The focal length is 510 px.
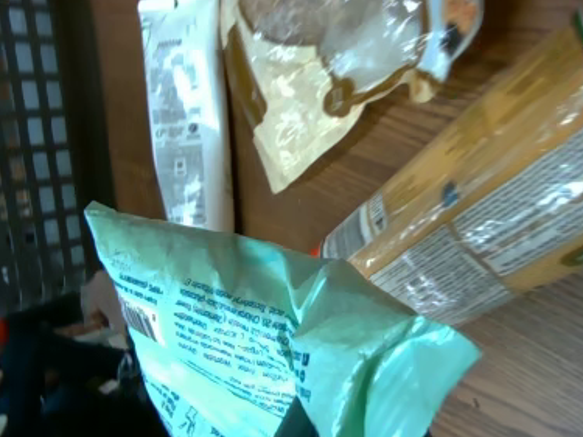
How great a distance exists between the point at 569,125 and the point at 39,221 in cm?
55.6

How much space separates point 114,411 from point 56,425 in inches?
2.13

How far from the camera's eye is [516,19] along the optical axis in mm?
209

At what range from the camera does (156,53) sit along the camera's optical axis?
39.5 centimetres

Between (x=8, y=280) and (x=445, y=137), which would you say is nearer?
(x=445, y=137)

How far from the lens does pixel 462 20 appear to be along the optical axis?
20.1 centimetres

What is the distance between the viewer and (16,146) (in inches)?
21.72

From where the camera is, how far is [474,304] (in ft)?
0.71

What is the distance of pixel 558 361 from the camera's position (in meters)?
0.22

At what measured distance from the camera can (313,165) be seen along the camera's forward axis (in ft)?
1.09

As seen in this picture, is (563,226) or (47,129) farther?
(47,129)

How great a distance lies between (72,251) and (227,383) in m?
0.55

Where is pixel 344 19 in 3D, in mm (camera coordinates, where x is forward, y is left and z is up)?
(256, -28, 101)

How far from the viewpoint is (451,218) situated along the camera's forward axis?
8.10 inches

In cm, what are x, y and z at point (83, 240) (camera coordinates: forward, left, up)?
(61.6, 23.8, -2.6)

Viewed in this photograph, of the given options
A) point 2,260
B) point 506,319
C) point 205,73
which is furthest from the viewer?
point 2,260

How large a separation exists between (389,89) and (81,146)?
17.77 inches

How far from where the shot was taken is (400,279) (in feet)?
0.78

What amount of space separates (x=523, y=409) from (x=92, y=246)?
1.720 ft

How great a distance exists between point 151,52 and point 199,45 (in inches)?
1.62

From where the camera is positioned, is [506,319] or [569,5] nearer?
[569,5]

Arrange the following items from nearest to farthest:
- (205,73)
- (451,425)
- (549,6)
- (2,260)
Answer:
(549,6), (451,425), (205,73), (2,260)

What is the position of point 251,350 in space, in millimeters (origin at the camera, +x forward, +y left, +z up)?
(103, 8, -27)
